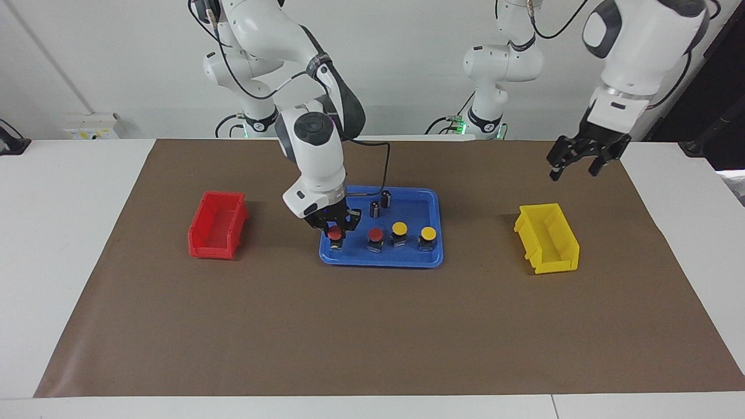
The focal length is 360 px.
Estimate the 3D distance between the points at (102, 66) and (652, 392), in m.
2.317
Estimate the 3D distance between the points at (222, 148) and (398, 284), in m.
0.757
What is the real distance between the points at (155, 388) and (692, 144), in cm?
178.3
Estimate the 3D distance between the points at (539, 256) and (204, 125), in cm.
178.4
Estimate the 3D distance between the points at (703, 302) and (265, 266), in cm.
115.3
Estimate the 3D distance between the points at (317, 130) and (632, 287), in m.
0.918
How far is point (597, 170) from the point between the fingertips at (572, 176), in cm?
4.8
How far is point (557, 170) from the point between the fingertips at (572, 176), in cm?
6.2
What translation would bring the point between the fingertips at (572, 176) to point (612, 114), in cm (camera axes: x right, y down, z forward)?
-4.0, -8.0, -18.6
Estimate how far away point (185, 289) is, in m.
0.919
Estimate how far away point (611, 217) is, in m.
1.076
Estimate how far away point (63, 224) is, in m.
1.017
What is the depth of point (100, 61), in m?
1.620
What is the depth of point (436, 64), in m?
1.702
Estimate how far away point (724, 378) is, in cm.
82.1
